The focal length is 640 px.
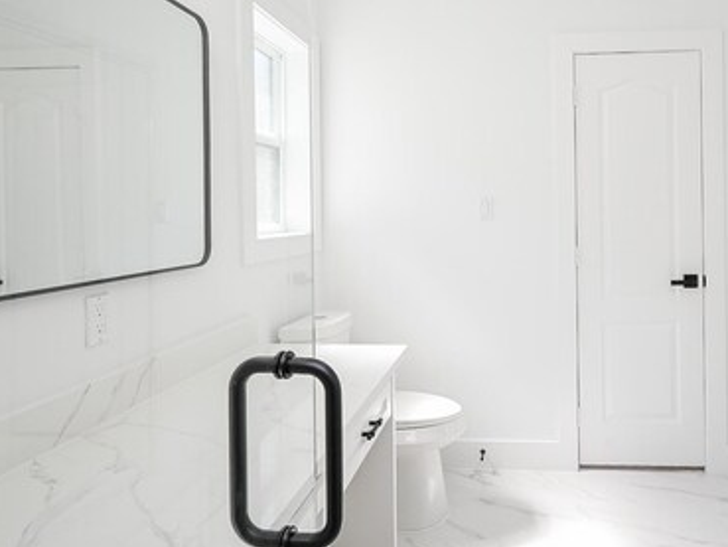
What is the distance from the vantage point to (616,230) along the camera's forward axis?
2676 millimetres

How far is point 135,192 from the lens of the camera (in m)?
0.42

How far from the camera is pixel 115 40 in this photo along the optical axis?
1.34 ft

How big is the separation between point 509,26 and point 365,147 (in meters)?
0.84

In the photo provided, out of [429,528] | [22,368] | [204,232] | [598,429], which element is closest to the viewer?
[22,368]

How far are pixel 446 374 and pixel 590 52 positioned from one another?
1578 mm

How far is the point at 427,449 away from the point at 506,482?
0.64 meters

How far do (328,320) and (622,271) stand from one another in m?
1.30

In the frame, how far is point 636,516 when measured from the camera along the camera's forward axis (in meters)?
2.35

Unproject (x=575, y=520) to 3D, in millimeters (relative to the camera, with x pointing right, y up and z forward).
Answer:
(797, -924, 2361)

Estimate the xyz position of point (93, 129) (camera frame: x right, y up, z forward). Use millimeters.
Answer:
(-146, 80, 373)

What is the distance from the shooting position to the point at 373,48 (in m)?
2.85

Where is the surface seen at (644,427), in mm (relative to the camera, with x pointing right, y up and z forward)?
(1247, -686, 2724)

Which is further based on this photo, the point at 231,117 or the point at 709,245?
the point at 709,245

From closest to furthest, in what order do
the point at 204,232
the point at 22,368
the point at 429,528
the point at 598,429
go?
the point at 22,368 < the point at 204,232 < the point at 429,528 < the point at 598,429

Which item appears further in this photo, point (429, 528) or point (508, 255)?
point (508, 255)

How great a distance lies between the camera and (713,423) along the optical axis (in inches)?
104

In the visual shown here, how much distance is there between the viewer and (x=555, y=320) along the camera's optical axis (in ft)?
9.08

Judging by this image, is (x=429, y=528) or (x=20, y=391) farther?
(x=429, y=528)

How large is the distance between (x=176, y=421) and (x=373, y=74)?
259cm

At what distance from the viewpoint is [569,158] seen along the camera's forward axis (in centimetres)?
268

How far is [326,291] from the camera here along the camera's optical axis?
295cm

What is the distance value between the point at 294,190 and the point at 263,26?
159 mm
